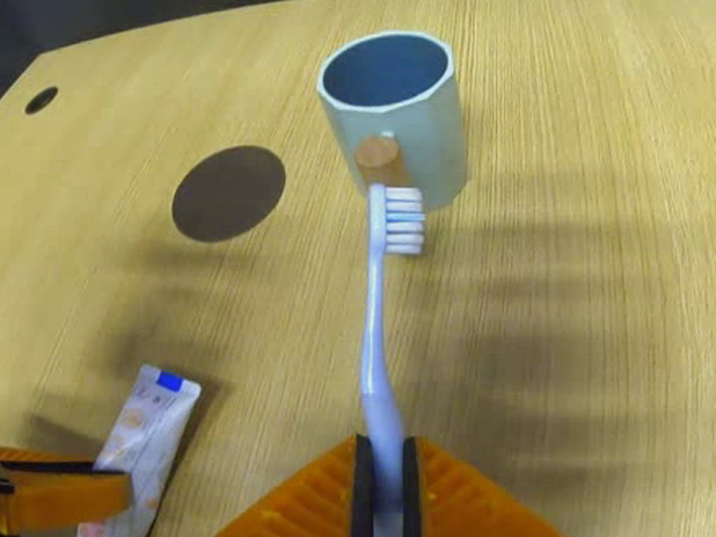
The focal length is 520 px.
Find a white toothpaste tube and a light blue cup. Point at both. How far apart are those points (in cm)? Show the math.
White toothpaste tube: pixel (139, 451), depth ≈ 22.6 cm
Light blue cup: pixel (385, 79), depth ≈ 31.8 cm
Difference in the image plane ≈ 26.8 cm
Depth difference = 31.8 - 22.6 = 9.2 cm
Distance = √(difference in the image plane² + depth difference²) = √(26.8² + 9.2²) = 28.3 cm
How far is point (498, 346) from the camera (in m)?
0.25
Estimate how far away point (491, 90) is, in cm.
37.6
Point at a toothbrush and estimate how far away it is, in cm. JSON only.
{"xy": [393, 201], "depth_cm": 17.3}
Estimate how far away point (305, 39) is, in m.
0.48
